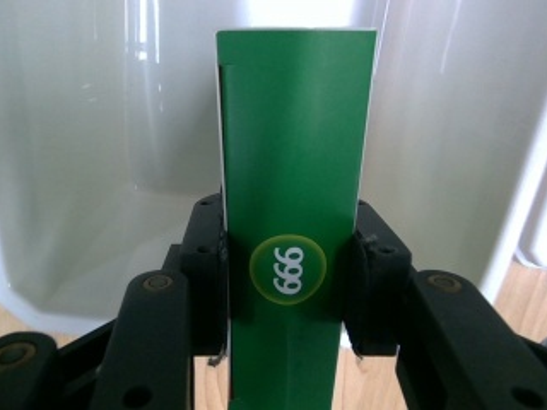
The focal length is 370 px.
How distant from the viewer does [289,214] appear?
84mm

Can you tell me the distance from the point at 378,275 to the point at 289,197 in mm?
25

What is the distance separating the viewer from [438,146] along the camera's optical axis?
0.551 feet

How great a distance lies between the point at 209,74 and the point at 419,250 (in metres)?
0.15

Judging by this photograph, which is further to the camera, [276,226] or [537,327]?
[537,327]

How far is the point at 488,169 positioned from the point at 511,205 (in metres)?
0.02

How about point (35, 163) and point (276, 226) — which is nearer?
point (276, 226)

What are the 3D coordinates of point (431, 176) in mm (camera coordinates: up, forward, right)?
(13, 172, 71)

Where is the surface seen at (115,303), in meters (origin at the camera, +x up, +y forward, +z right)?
(-0.038, 0.139, -0.061)

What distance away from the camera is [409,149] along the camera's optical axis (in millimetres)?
194

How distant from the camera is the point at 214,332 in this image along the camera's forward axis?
0.270 feet

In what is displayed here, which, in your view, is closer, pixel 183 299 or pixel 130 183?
pixel 183 299

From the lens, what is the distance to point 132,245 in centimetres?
18.4

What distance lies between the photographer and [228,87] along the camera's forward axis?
0.08 m

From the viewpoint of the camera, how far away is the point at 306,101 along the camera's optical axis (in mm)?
77

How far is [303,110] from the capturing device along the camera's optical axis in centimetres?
7.8

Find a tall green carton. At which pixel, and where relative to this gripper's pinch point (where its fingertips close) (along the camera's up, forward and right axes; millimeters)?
(294, 171), offset (14, -31, 3)

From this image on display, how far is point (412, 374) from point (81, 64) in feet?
0.62
